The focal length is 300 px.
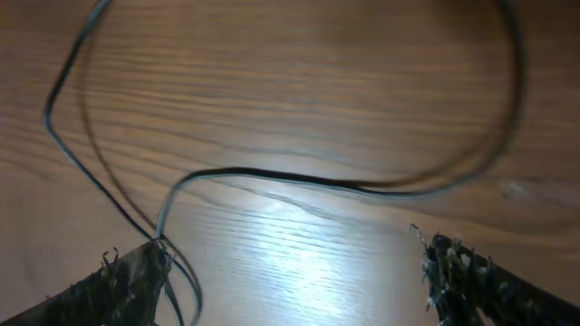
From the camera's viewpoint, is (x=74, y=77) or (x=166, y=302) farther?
(x=166, y=302)

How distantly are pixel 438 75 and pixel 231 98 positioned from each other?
13.9cm

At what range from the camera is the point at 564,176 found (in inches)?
7.12

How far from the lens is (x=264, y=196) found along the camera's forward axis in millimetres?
233

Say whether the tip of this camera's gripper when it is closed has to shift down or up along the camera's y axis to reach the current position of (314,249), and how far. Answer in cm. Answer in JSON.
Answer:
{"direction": "down", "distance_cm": 3.5}

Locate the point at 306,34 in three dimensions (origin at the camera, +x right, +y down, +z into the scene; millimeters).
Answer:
(13, -83, 193)

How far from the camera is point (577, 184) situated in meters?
0.180

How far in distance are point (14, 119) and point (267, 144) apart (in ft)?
0.808

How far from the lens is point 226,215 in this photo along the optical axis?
0.246 meters

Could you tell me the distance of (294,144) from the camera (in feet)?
0.707

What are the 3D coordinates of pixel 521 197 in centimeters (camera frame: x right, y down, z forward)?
(15.3, 2.4, 19.0)

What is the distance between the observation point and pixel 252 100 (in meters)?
0.213

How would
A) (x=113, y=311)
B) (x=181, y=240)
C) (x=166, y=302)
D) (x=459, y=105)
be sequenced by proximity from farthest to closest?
1. (x=166, y=302)
2. (x=181, y=240)
3. (x=459, y=105)
4. (x=113, y=311)

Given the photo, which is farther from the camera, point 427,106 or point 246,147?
point 246,147

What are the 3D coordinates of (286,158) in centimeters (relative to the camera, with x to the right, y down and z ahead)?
(0.0, -0.3, 22.0)

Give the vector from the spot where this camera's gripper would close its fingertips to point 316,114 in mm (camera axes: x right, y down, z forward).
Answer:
(21, -68, 111)

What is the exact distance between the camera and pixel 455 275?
0.078 meters

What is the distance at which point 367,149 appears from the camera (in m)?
0.204

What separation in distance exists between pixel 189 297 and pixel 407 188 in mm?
223

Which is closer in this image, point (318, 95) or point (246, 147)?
point (318, 95)

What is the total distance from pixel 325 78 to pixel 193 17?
10.3 centimetres

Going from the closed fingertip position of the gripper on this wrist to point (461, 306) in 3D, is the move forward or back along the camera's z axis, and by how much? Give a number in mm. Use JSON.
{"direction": "back", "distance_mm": 18}

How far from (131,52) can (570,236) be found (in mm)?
333

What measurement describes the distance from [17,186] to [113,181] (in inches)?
4.71

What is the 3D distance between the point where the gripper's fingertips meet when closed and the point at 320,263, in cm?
15.3

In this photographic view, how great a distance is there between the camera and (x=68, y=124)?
258 mm

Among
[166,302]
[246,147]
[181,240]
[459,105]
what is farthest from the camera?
[166,302]
